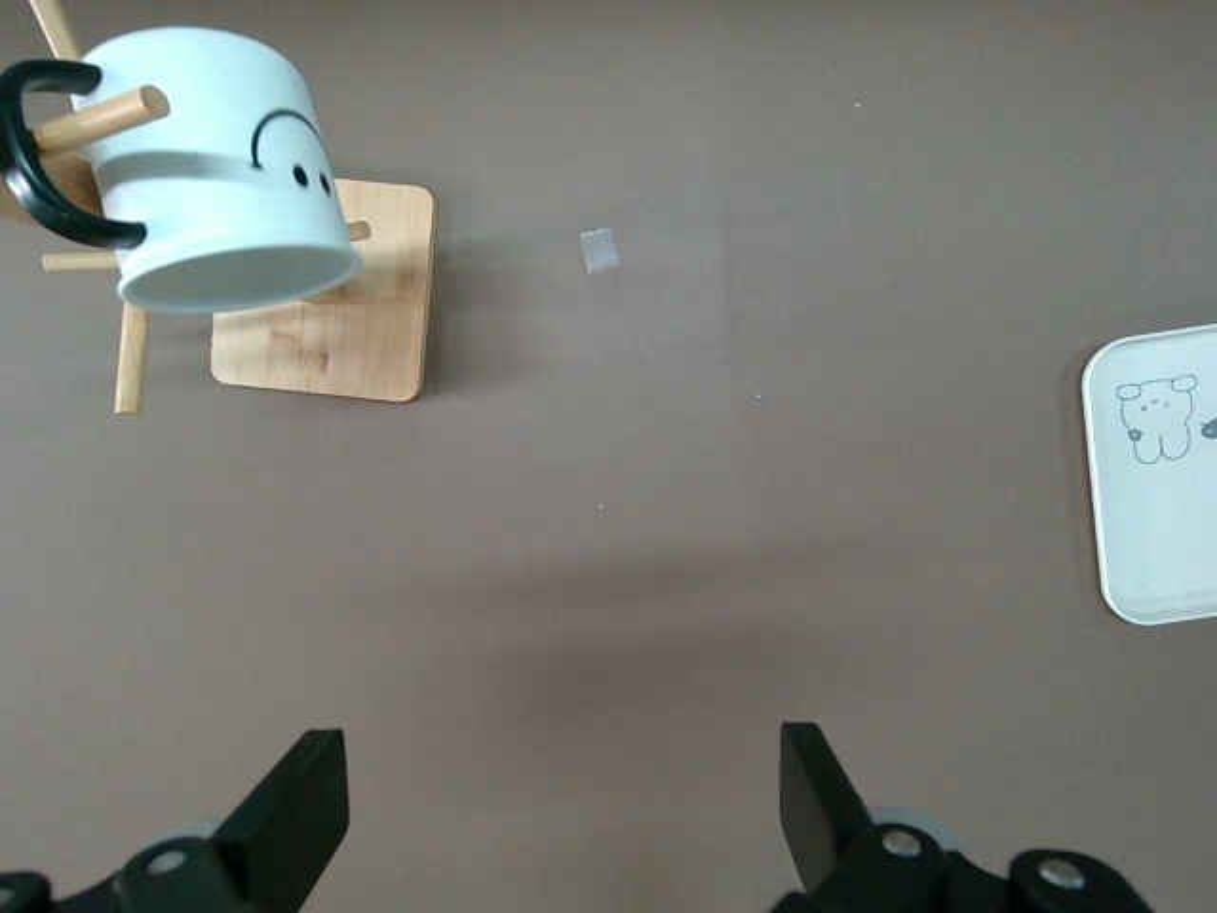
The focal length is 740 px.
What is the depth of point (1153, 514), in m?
0.55
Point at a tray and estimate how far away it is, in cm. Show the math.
Position in the image: (1147, 385)
Endpoints: (1149, 335), (1149, 622)
Span in pixels = 622 - 335 = 287 px
Real span: about 21.8 cm
Distance from the camera = focal length * real span / span in pixels = 740 * 21.8 / 287 = 56.2 cm
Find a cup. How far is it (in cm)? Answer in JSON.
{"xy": [221, 219], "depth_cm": 26.0}
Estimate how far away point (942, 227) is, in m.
0.54
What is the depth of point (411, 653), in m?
0.58
